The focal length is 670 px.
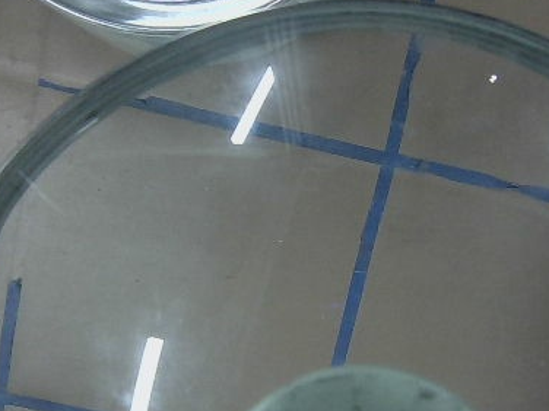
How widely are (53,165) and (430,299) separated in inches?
13.33

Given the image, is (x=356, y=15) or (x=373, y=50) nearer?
(x=356, y=15)

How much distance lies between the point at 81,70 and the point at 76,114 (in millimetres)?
299

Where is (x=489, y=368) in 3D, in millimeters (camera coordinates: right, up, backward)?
(159, -120, -481)

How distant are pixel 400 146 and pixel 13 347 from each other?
297 mm

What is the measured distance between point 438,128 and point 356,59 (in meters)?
0.07

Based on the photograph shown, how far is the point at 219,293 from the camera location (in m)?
0.46

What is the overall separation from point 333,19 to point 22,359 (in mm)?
358

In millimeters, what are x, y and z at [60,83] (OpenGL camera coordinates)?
(-148, 84, -488)

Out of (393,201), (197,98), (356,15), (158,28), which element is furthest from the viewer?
(393,201)

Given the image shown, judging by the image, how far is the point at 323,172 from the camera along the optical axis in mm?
469

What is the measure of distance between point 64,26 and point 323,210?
0.22 metres

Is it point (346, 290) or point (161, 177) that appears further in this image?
point (346, 290)

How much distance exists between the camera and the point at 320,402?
0.508 ft

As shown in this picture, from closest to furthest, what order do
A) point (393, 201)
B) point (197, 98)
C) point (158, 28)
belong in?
point (158, 28) → point (197, 98) → point (393, 201)

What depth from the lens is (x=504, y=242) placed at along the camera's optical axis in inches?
18.53

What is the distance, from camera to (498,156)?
0.46 meters

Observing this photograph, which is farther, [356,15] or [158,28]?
[158,28]

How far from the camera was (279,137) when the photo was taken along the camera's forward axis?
460 mm

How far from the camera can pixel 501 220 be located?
0.47m

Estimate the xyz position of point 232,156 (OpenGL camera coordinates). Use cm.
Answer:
(-2.7, 3.2, -45.5)

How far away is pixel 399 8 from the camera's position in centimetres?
20.3

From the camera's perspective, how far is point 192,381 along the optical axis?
46.2 centimetres
